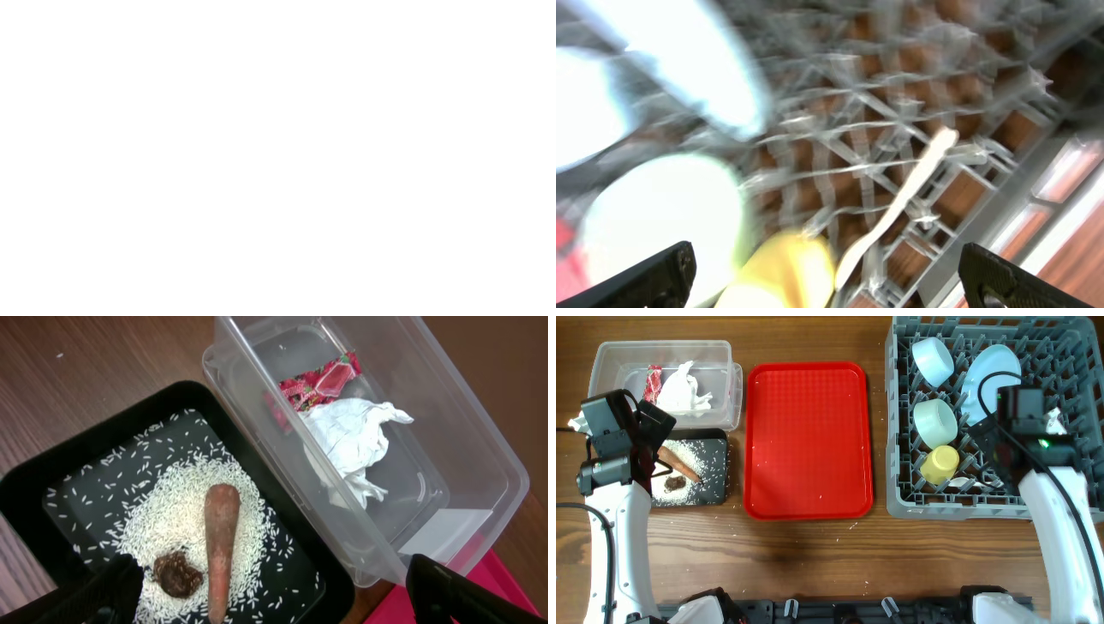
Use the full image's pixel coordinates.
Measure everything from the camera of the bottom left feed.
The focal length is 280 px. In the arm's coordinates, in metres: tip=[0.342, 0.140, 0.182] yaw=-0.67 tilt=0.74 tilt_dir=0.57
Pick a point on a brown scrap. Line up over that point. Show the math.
Brown scrap: pixel (177, 575)
Going straight down, the gripper lands at: (219, 549)
Error right in the picture ≈ -0.035 m
Error up in the picture ≈ -0.024 m
Picture right, in the arm's axes = (cos(yaw), sin(yaw)) = (cos(-0.67), sin(-0.67)) = (0.784, -0.621)
Picture up, in the arm's axes = (-sin(yaw), cos(yaw)) = (0.621, 0.784)
Move = error right * picture right + error up * picture up = -0.035 * (0.784, -0.621) + (-0.024) * (0.621, 0.784) = (-0.042, 0.003) m
Goal = tip + move = (0.342, 0.140) + (-0.042, 0.003) = (0.300, 0.143) m
Distance to move = sqrt((-0.042)^2 + 0.003^2) = 0.042 m
Lined up already (within 0.02 m)? 0.042 >= 0.02, so no
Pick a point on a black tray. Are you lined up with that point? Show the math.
Black tray: pixel (26, 483)
Going straight down, the gripper lands at: (219, 549)
Error right in the picture ≈ -0.159 m
Error up in the picture ≈ 0.051 m
Picture right, in the arm's axes = (cos(yaw), sin(yaw)) = (cos(-0.67), sin(-0.67)) = (0.784, -0.621)
Picture up, in the arm's axes = (-sin(yaw), cos(yaw)) = (0.621, 0.784)
Move = error right * picture right + error up * picture up = -0.159 * (0.784, -0.621) + 0.051 * (0.621, 0.784) = (-0.093, 0.139) m
Goal = tip + move = (0.342, 0.140) + (-0.093, 0.139) = (0.249, 0.279) m
Distance to move = sqrt((-0.093)^2 + 0.139^2) = 0.167 m
Lined up (within 0.02 m)? 0.167 >= 0.02, so no
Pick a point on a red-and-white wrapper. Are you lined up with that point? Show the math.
Red-and-white wrapper: pixel (321, 379)
Going straight down, the gripper lands at: (219, 549)
Error right in the picture ≈ 0.109 m
Error up in the picture ≈ 0.196 m
Picture right, in the arm's axes = (cos(yaw), sin(yaw)) = (cos(-0.67), sin(-0.67)) = (0.784, -0.621)
Picture up, in the arm's axes = (-sin(yaw), cos(yaw)) = (0.621, 0.784)
Move = error right * picture right + error up * picture up = 0.109 * (0.784, -0.621) + 0.196 * (0.621, 0.784) = (0.207, 0.086) m
Goal = tip + move = (0.342, 0.140) + (0.207, 0.086) = (0.549, 0.226) m
Distance to move = sqrt(0.207^2 + 0.086^2) = 0.224 m
Lined up (within 0.02 m)? 0.224 >= 0.02, so no
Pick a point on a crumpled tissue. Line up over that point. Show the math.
Crumpled tissue: pixel (351, 444)
Going straight down, the gripper lands at: (219, 549)
Error right in the picture ≈ 0.139 m
Error up in the picture ≈ 0.114 m
Picture right, in the arm's axes = (cos(yaw), sin(yaw)) = (cos(-0.67), sin(-0.67)) = (0.784, -0.621)
Picture up, in the arm's axes = (-sin(yaw), cos(yaw)) = (0.621, 0.784)
Move = error right * picture right + error up * picture up = 0.139 * (0.784, -0.621) + 0.114 * (0.621, 0.784) = (0.180, 0.003) m
Goal = tip + move = (0.342, 0.140) + (0.180, 0.003) = (0.522, 0.143) m
Distance to move = sqrt(0.180^2 + 0.003^2) = 0.180 m
Lined up already (within 0.02 m)? 0.180 >= 0.02, so no
